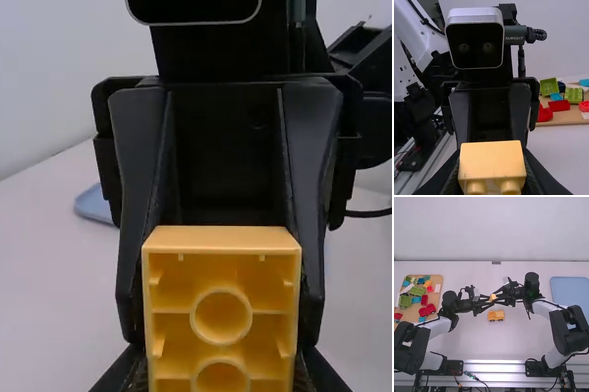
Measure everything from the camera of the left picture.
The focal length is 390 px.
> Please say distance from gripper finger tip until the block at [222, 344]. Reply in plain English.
Distance from the claw tips to the block at [222, 344] is estimated at 0.018 metres.
